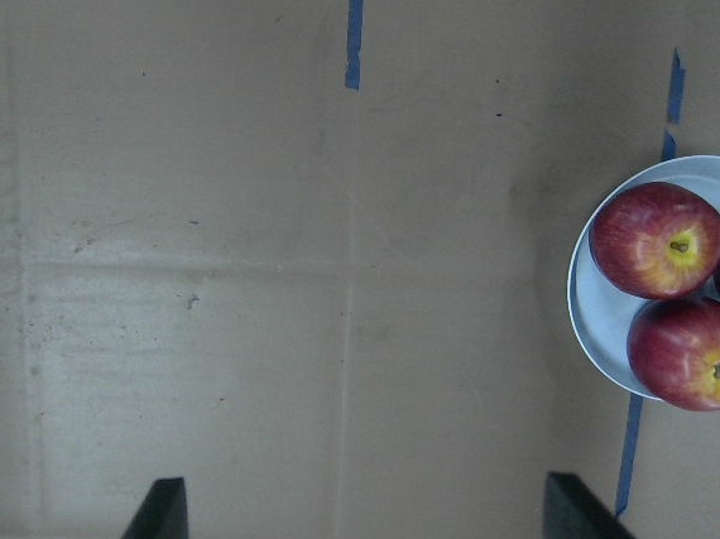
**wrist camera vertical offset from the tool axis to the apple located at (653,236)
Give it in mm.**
up by 65 mm

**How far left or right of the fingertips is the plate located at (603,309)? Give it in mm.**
right by 205 mm

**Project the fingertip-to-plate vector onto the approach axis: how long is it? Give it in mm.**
289 mm

